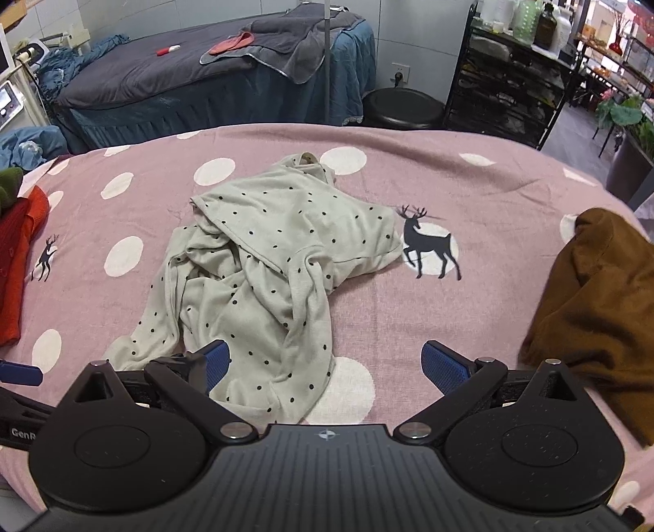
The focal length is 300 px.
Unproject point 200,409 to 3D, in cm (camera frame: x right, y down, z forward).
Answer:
(-3.0, 3.4, 6.1)

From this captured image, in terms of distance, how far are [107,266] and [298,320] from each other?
0.316 metres

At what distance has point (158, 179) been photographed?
44.9 centimetres

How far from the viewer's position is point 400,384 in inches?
9.87

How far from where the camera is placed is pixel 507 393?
74mm

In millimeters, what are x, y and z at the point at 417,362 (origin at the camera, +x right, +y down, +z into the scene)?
(81, 89, 260)

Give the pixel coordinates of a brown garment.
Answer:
(597,298)

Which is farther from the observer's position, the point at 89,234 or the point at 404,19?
the point at 404,19

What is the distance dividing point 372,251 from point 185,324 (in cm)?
20.7

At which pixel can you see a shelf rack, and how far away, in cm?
[510,73], 62.9 cm

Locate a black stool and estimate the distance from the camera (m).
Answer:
(402, 108), 0.976 m

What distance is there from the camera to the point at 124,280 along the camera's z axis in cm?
34.2

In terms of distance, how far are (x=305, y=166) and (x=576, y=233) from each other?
34.4 centimetres

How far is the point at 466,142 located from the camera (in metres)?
0.417

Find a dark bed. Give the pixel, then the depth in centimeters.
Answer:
(196,81), 75.6 centimeters

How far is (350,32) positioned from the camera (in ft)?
2.579

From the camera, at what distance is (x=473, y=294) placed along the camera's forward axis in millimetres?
291

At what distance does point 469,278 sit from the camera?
11.94 inches

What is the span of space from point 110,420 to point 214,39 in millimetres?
1245

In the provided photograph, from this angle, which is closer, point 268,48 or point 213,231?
point 213,231

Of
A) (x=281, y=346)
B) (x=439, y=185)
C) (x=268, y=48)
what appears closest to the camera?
(x=281, y=346)
